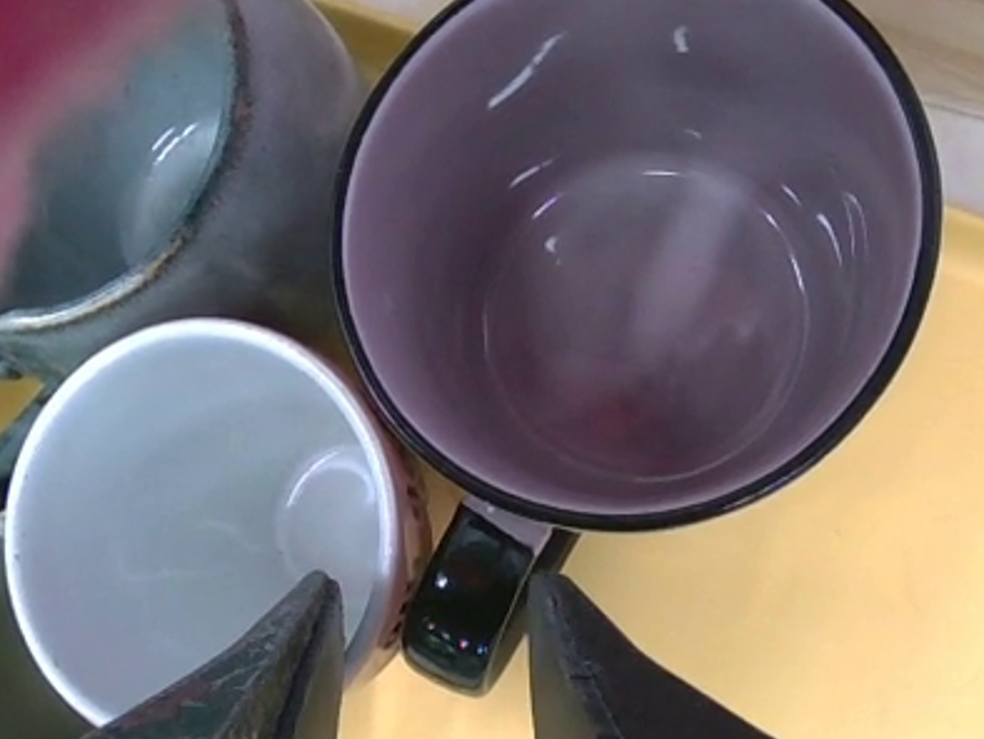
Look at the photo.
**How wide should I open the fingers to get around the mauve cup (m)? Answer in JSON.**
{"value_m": 0.088}

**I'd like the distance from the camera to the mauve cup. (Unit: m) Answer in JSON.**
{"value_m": 0.220}

